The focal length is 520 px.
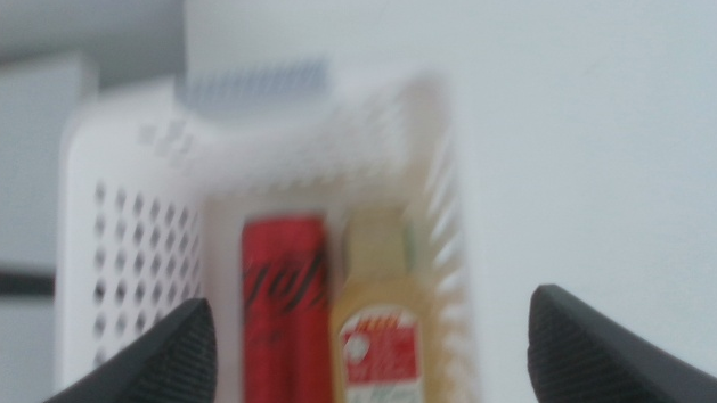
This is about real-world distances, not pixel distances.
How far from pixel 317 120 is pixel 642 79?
24.0cm

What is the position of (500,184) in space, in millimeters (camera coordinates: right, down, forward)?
(100, -12, 364)

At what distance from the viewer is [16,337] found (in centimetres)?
40.6

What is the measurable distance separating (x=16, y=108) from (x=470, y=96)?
38.4 cm

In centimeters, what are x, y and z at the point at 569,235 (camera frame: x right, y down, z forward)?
(14.2, 2.3, 34.8)

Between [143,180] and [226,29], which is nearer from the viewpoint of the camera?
[143,180]

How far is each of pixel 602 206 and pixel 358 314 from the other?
185 millimetres

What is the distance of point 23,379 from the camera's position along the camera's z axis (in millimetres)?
398

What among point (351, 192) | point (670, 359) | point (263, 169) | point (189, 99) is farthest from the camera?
point (351, 192)

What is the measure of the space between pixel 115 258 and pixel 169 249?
0.172ft

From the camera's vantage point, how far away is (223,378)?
1.155 ft

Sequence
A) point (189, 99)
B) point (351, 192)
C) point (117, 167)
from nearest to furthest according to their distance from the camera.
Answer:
1. point (189, 99)
2. point (117, 167)
3. point (351, 192)

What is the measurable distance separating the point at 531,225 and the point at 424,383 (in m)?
0.14

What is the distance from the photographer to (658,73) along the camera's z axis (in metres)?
0.36

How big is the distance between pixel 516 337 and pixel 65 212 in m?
0.27

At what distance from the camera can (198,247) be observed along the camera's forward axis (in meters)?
0.35

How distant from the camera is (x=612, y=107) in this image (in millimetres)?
362

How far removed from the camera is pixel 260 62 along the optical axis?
1.382 feet

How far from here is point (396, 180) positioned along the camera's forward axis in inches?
14.32

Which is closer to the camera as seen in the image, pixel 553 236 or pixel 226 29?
pixel 553 236

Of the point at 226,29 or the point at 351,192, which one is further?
the point at 226,29

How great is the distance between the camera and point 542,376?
11.3 centimetres

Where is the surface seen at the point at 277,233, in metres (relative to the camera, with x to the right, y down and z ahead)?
(-0.047, 0.019, 0.303)
